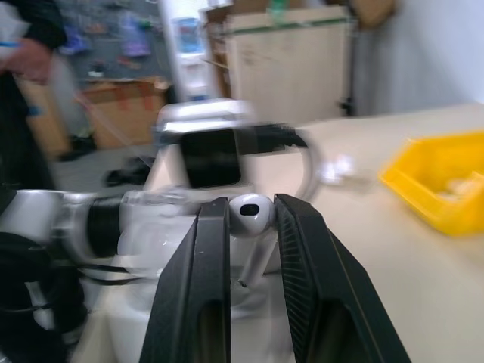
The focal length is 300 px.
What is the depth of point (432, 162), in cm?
40.0
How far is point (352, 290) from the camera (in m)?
0.061
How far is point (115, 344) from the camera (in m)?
0.256
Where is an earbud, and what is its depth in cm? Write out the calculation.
Pixel: (252, 212)
Edge pixels: (251, 193), (253, 236)
Size in pixels = sqrt((253 - 251)^2 + (236 - 193)^2) = 43 px
Physical size: about 1.4 cm
Distance = focal length * physical size / size in pixels = 300 * 1.4 / 43 = 9.8 cm
